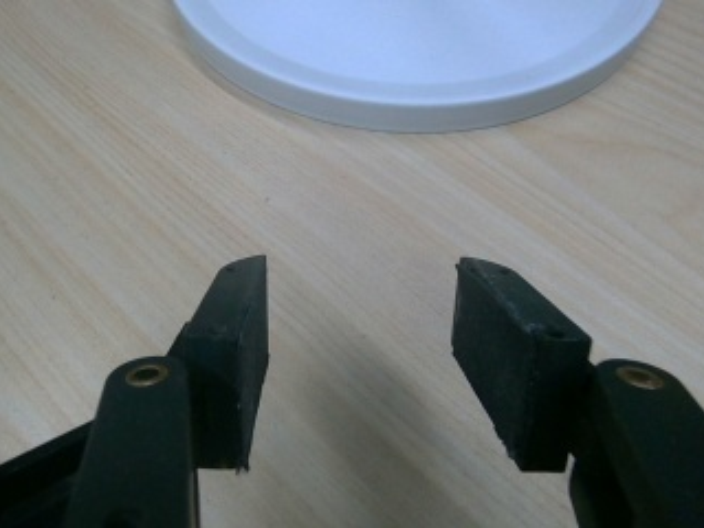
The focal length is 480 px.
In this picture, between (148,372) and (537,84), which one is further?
(537,84)

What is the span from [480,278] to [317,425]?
2.38 inches

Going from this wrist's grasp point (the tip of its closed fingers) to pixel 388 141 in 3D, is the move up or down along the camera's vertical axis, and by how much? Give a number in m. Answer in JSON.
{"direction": "up", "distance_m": 0.048}

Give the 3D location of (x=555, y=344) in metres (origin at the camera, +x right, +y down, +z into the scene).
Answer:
(0.029, 0.011, 0.070)

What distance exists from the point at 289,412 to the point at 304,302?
3.1 centimetres

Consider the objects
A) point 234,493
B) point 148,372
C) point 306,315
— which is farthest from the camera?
point 306,315

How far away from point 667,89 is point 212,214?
16.9 centimetres

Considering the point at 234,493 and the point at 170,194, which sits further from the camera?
the point at 170,194

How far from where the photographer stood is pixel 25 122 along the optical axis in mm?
167

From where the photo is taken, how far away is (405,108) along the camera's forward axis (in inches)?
6.27

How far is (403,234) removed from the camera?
149mm

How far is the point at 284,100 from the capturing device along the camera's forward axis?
0.17 m

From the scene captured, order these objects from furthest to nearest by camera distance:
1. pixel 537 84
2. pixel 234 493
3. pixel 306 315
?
pixel 537 84 > pixel 306 315 > pixel 234 493

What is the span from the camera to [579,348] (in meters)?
0.07

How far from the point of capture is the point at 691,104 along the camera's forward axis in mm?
177

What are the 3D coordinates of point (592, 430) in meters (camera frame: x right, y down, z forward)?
(0.033, 0.023, 0.068)

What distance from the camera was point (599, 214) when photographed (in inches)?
6.08

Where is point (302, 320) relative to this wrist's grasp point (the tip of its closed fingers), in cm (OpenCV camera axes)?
(-1.5, 1.0, 2.3)

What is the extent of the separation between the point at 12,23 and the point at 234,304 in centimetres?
20.1

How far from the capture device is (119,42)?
0.613 feet

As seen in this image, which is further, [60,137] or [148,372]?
[60,137]

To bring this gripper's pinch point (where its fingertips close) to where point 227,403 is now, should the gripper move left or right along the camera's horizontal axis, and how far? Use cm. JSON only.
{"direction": "left", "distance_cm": 2.0}

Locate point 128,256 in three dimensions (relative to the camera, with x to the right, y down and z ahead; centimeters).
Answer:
(-6.9, -0.2, 14.3)

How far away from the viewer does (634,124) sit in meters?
0.17

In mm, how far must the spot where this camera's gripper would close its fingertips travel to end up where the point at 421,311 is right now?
32

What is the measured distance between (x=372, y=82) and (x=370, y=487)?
125 millimetres

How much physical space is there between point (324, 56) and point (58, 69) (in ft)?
0.35
